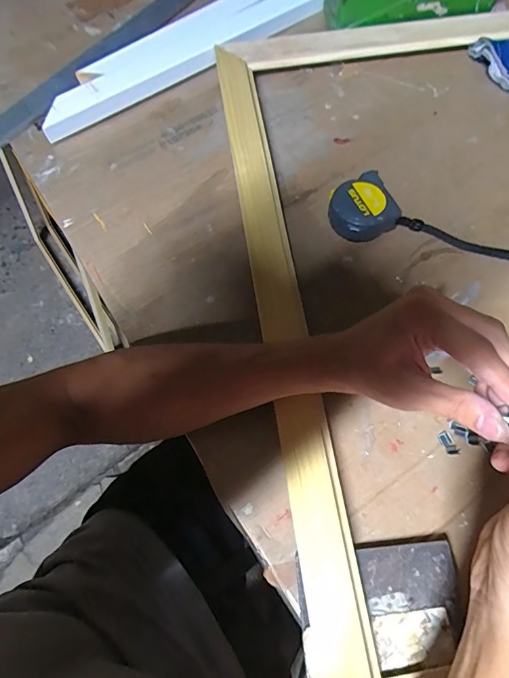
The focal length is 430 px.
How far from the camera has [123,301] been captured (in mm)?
422

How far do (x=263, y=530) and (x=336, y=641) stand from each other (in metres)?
0.09

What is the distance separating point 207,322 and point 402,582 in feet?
0.87

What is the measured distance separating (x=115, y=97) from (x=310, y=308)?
0.34 meters

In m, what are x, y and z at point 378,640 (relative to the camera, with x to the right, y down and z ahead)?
(0.086, 0.209, 0.298)

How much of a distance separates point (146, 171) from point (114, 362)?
0.25 metres

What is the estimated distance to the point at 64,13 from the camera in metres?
0.58

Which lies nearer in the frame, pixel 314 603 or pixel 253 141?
pixel 314 603

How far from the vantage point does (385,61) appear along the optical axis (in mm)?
525

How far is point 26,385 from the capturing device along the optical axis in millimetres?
329

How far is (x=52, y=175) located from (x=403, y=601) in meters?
0.53

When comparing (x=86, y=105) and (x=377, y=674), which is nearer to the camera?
(x=377, y=674)

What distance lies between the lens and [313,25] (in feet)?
1.84

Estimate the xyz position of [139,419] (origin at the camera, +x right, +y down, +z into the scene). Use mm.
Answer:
(-87, 61, 333)

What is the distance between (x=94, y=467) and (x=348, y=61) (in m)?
1.06

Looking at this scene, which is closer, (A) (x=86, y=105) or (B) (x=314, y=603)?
(B) (x=314, y=603)

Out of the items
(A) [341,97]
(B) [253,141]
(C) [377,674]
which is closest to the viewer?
(C) [377,674]

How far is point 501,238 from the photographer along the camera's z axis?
1.410 feet

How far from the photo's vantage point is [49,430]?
1.015 feet

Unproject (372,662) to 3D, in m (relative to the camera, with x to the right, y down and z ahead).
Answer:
(0.078, 0.214, 0.285)

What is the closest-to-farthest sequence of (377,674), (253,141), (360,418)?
(377,674)
(360,418)
(253,141)

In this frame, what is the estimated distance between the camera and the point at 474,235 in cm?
43.2

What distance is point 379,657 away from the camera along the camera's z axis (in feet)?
0.96
